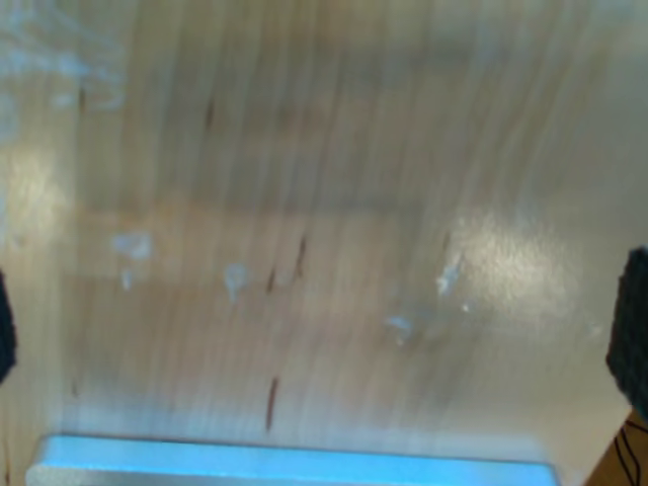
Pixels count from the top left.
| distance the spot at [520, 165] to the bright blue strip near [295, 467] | 8.6 centimeters |
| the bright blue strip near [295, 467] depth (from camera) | 14.6 centimeters |
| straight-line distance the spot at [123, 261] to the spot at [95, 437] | 4.9 centimeters |
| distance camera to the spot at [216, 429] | 14.2 centimeters |
